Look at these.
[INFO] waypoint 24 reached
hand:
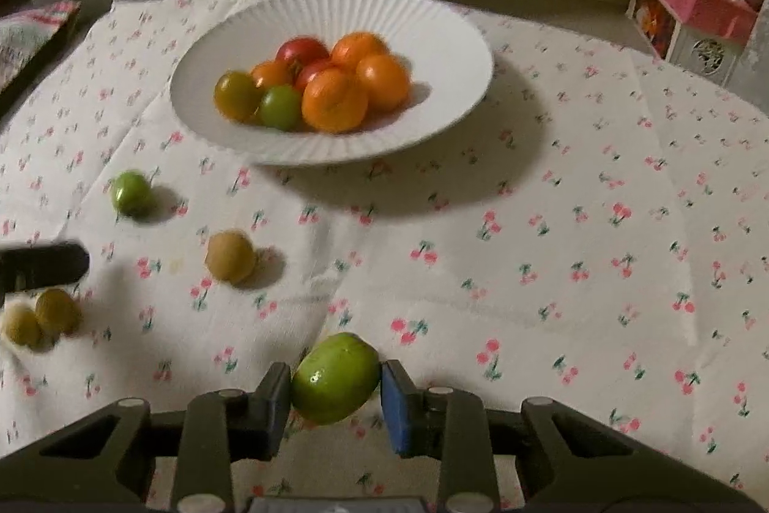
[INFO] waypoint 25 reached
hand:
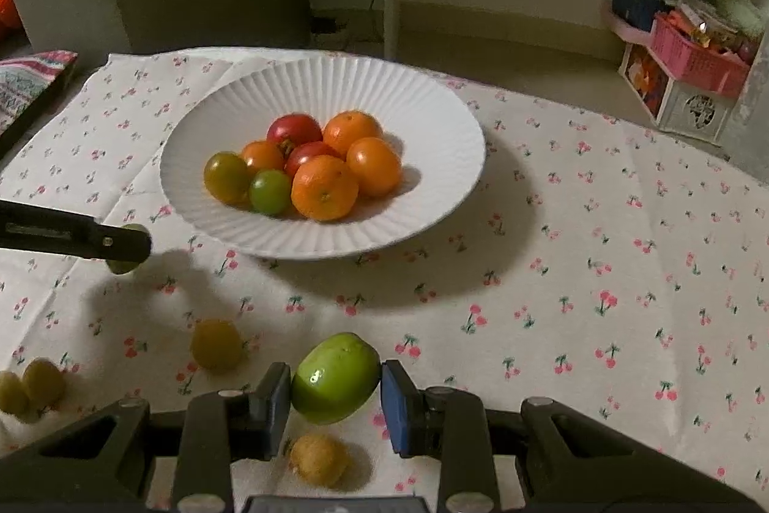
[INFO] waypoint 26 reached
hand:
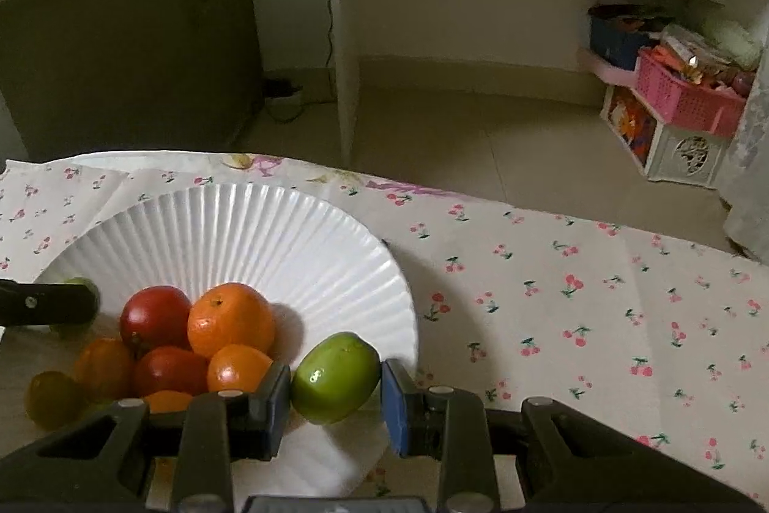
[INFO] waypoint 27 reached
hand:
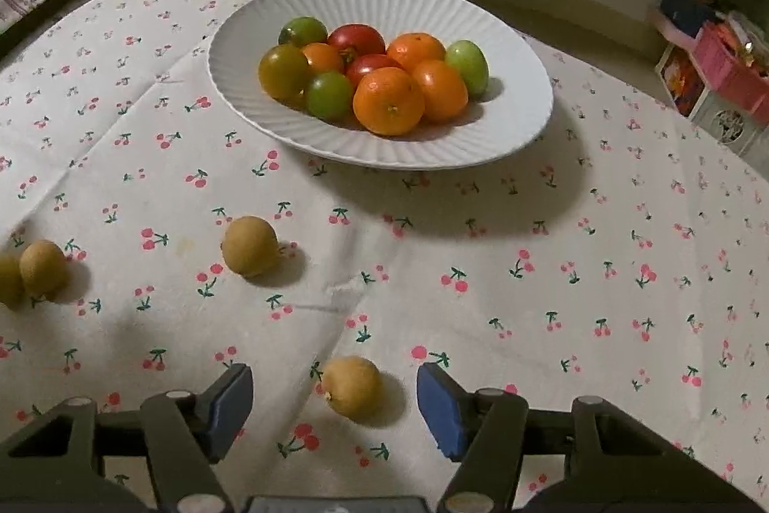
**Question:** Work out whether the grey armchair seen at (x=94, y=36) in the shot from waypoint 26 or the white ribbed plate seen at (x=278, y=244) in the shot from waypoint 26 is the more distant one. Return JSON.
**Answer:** {"result": "grey armchair"}

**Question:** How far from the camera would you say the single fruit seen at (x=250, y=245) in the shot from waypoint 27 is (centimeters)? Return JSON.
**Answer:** {"result_cm": 20.0}

